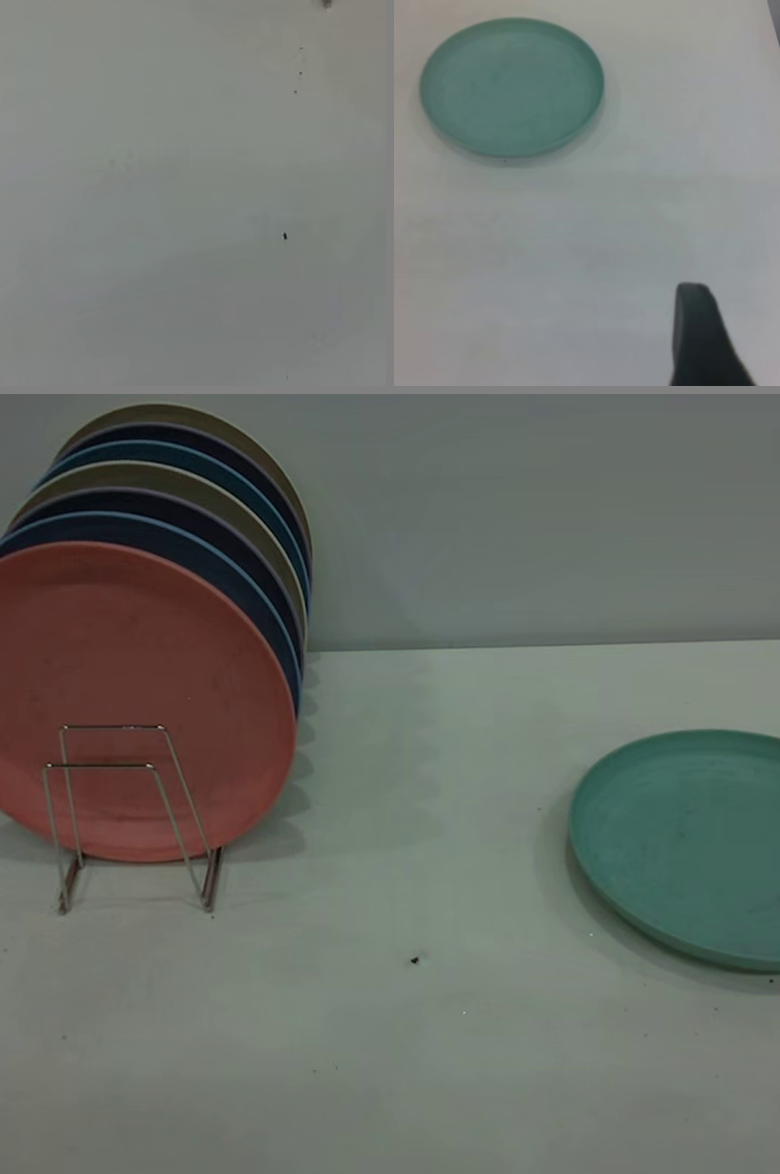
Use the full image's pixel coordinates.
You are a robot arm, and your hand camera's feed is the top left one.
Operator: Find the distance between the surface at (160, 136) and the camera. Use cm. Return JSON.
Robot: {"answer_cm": 51.0}
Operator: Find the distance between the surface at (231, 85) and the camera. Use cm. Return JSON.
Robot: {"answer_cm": 52.2}
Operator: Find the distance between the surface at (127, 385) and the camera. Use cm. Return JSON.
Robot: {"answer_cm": 44.1}
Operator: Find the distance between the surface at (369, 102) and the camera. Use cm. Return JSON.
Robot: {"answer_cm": 50.7}
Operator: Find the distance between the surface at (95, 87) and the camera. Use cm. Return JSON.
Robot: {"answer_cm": 53.1}
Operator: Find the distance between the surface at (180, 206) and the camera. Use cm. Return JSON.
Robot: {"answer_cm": 48.7}
